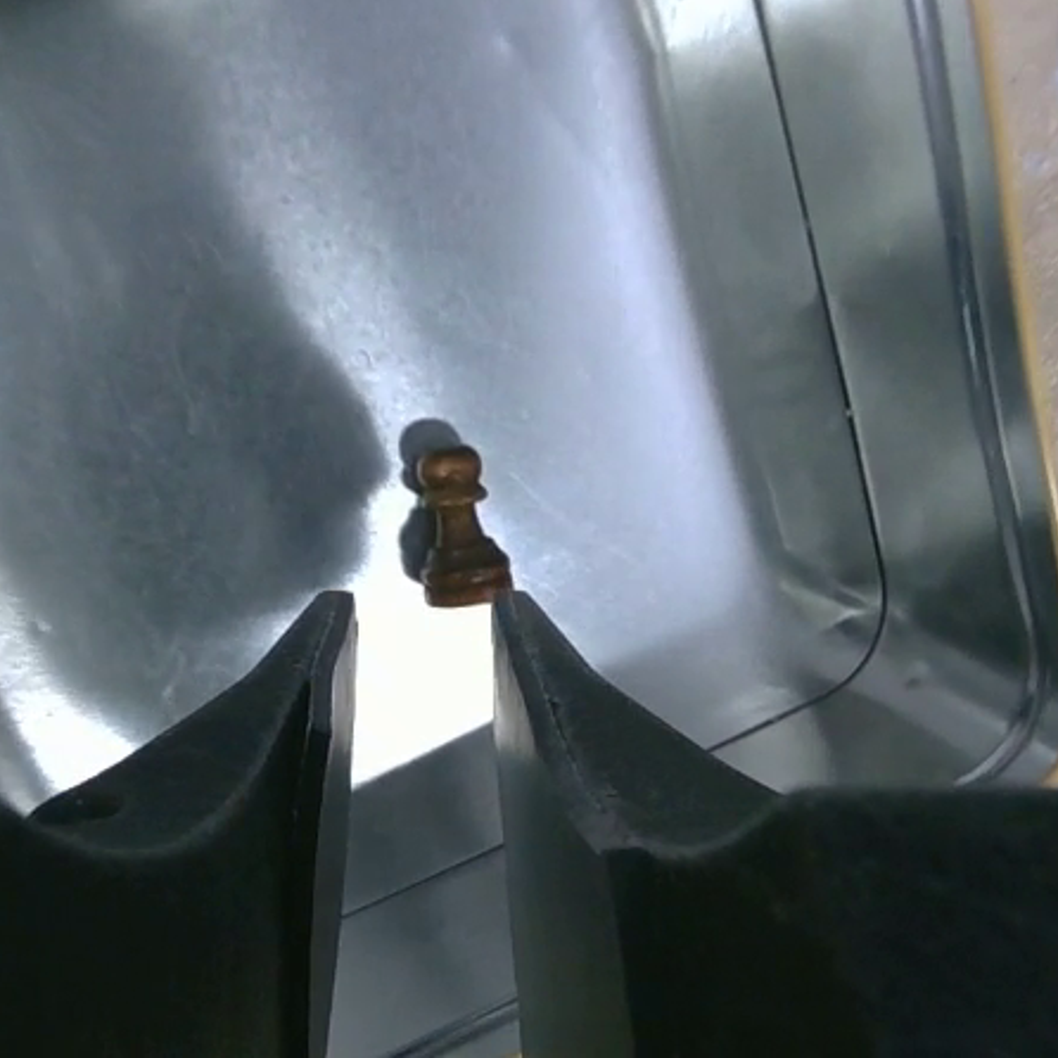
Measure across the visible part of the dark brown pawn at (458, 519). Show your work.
Physical size ≈ 2.7 cm
Edge pixels: (448, 450), (470, 602)
Size in the image = √((470 - 448)² + (602 - 450)²) = 154 px
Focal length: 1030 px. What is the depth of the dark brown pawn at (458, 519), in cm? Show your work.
Depth = focal length × physical size / size in the image = 1030 × 2.7 / 154 = 18.1 cm
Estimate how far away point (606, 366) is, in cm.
19.2
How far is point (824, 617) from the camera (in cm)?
21.5
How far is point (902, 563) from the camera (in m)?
0.21
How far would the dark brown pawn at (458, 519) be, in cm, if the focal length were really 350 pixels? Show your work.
Depth = focal length × physical size / size in the image = 350 × 2.7 / 154 = 6.1 cm
